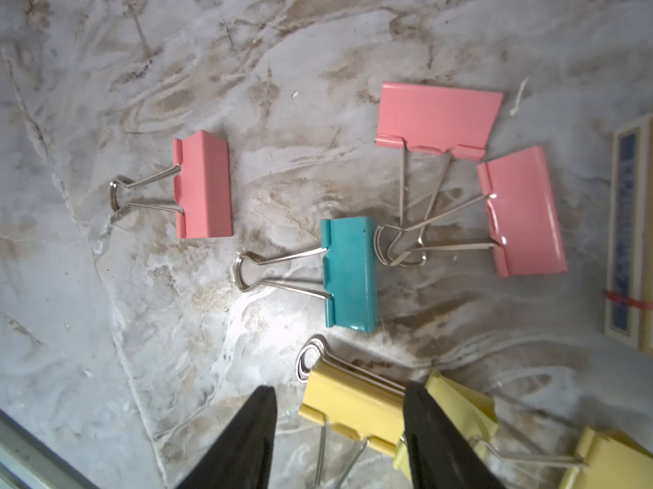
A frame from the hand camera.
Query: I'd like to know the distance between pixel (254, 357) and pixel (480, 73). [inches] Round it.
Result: 7
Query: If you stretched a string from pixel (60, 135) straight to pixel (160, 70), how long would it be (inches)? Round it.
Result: 3
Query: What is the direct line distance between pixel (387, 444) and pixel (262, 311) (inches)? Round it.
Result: 4
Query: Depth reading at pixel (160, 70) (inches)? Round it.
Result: 6
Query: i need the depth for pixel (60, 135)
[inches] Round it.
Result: 7
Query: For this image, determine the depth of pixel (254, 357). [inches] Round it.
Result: 6
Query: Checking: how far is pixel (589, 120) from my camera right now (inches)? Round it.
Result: 5
